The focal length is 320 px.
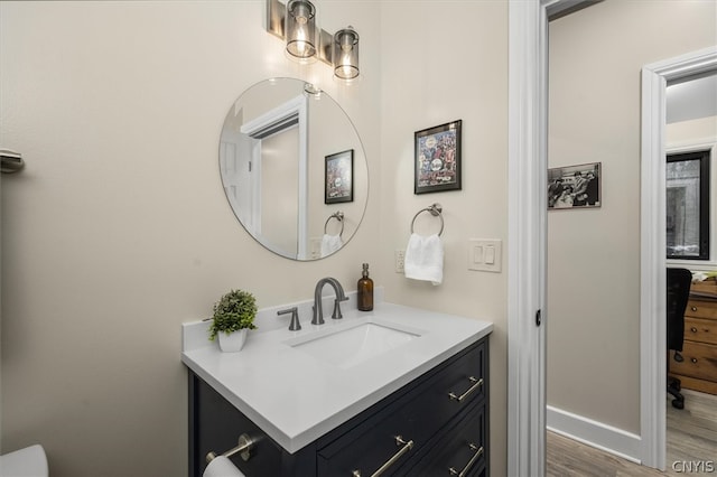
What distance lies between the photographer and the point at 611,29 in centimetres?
178

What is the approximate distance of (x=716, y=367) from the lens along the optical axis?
233 cm

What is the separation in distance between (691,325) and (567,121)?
1.97 metres

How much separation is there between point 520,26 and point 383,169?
77 cm

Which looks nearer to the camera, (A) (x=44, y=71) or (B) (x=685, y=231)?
(A) (x=44, y=71)

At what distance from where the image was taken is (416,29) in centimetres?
146

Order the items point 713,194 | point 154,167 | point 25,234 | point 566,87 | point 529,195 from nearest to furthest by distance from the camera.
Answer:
point 25,234 < point 154,167 < point 529,195 < point 566,87 < point 713,194

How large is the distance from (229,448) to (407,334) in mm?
678

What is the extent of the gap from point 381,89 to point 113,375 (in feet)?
5.09

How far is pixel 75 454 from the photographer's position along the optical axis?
0.77 meters

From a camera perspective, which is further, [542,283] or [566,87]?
[566,87]

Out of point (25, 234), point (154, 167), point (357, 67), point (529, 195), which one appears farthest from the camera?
point (357, 67)

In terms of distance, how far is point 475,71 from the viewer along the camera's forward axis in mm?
1279

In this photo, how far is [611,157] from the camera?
179 centimetres

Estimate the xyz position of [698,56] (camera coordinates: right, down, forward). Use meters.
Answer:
(1.64, -0.88, 1.52)

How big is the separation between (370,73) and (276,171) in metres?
0.76

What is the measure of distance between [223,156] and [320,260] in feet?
1.80

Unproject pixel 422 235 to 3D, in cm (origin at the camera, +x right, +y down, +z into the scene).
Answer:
(29, -1, 143)

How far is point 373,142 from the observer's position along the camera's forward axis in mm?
1570

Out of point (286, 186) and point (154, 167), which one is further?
point (286, 186)

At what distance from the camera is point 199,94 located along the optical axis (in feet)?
3.20

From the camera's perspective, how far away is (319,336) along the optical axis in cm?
115

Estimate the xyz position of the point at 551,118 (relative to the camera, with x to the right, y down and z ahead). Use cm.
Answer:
(124, -77, 202)
